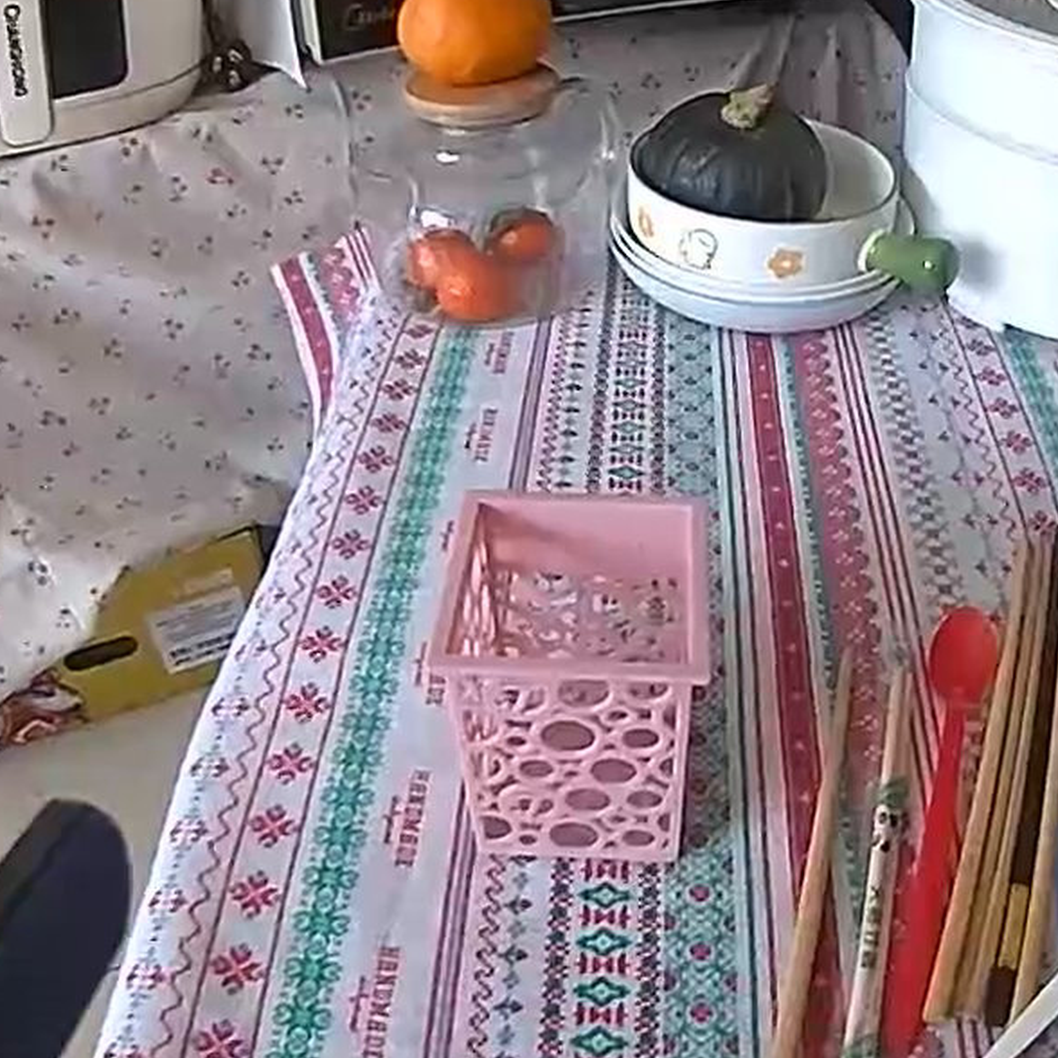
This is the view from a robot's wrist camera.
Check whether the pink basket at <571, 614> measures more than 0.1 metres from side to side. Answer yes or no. No
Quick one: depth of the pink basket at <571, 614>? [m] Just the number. 0.373
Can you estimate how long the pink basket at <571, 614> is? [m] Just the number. 0.115
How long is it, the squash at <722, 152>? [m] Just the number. 0.103
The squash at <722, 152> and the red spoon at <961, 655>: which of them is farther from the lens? squash
